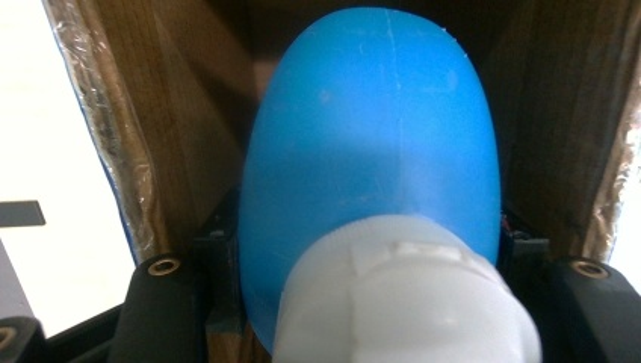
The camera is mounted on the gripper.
the brown cardboard walls seen at (173, 127) distance from viewpoint	2.7 inches
camera range to the spot at (387, 44)	2.8 inches
point-to-point distance the bottle seen at (371, 173)–the brown cardboard walls seen at (173, 127)	1.7 inches
distance camera to the white cap seen at (408, 303)	2.0 inches
depth offset the spot at (76, 273) relative to the spot at (309, 49)	7.4 inches
viewer distance to the bottle seen at (371, 173)	2.7 inches
